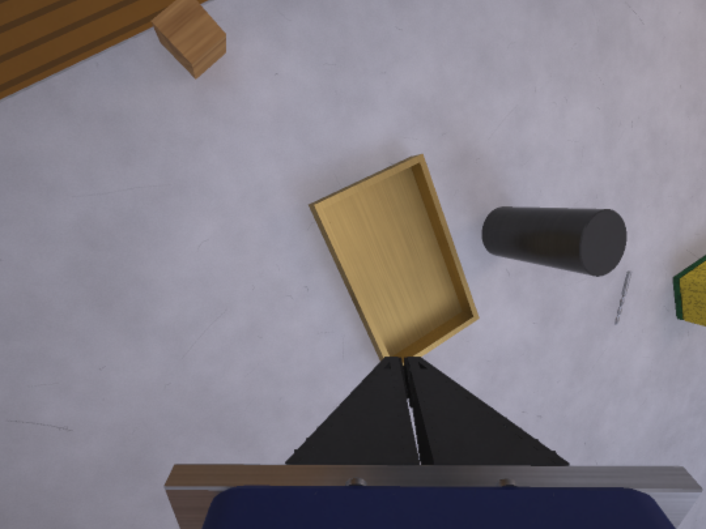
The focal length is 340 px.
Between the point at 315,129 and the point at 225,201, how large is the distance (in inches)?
2.95

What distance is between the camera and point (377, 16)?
22.0 cm

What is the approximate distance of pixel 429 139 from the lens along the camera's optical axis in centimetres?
25.0

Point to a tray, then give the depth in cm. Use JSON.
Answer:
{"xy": [398, 259], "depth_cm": 25.5}

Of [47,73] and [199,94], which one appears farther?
[47,73]

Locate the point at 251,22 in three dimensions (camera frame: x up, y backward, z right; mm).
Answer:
(145, -196, -60)

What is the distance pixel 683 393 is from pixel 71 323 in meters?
0.641

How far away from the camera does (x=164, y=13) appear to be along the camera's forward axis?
16.2 cm

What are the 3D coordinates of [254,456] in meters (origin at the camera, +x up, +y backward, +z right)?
(-0.136, -0.247, -0.070)

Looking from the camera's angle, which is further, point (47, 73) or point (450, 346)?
point (47, 73)

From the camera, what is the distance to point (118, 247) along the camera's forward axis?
0.639 feet

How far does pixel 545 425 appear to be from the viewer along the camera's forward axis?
35.2cm

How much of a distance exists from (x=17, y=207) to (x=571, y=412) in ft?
1.590

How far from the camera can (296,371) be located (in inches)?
9.71

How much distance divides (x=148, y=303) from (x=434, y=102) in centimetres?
23.7

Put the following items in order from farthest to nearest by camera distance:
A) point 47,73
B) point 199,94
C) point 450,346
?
1. point 47,73
2. point 450,346
3. point 199,94

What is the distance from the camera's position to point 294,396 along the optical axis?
0.819ft

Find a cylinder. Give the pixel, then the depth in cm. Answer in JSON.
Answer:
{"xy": [557, 237], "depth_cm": 21.6}

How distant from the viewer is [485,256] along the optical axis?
0.943 ft

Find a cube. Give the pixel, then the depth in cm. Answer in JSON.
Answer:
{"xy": [190, 34], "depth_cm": 16.7}
